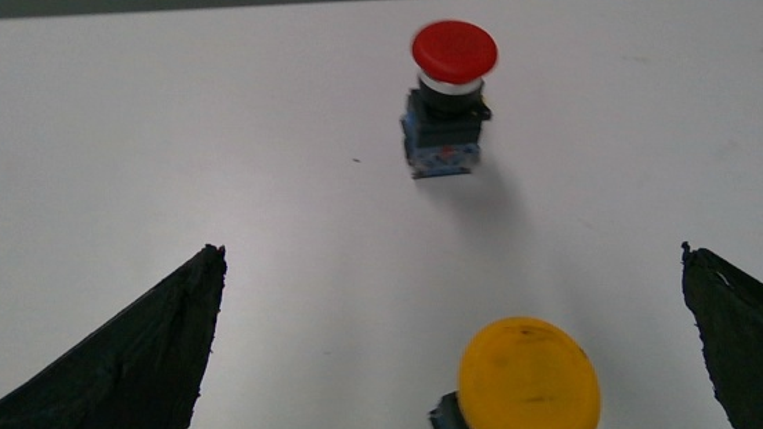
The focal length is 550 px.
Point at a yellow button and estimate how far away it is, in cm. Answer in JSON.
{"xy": [527, 386], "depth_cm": 14.3}
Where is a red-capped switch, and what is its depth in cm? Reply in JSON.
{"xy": [451, 100], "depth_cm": 24.4}
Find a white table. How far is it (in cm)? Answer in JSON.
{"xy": [163, 146], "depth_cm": 28.6}
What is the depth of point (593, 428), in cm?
13.9
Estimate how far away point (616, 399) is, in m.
0.215
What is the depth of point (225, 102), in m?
0.310
